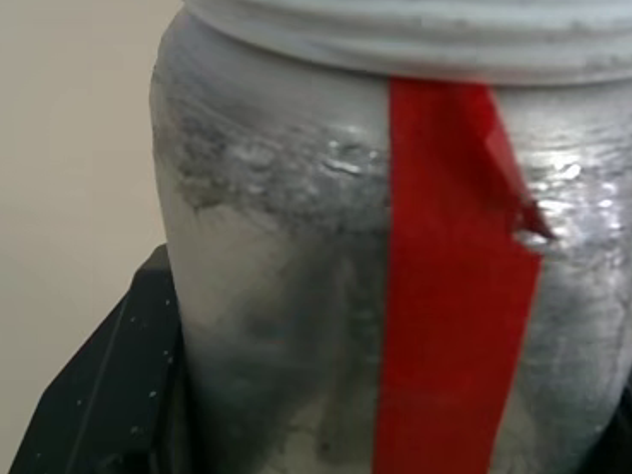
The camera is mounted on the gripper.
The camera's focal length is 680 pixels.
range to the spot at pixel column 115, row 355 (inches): 2.6
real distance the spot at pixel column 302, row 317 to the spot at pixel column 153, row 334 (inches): 0.8
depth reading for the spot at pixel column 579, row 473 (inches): 2.6
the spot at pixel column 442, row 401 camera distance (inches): 2.2
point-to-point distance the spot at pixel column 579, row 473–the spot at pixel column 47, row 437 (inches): 1.9
